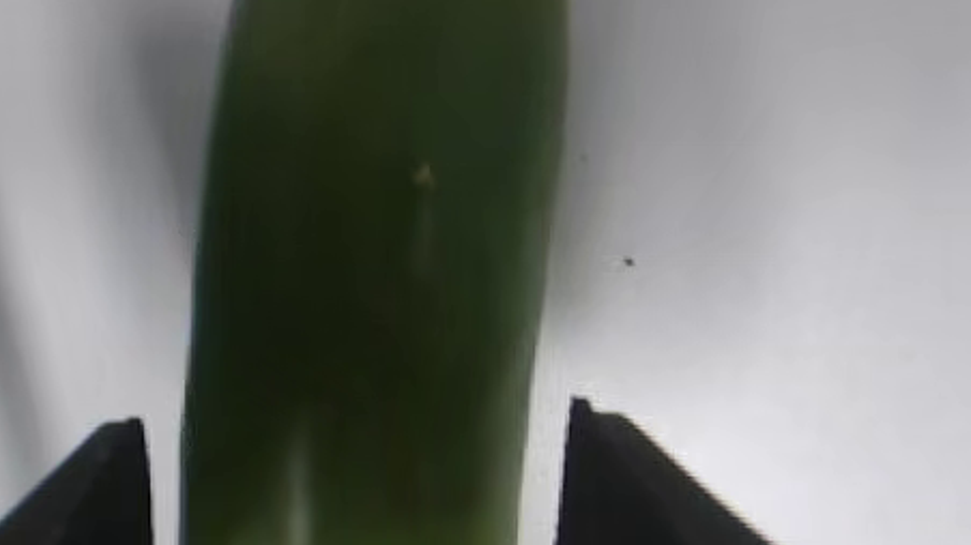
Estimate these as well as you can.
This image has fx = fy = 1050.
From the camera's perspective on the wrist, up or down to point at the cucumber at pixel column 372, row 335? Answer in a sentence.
Move up in the image.
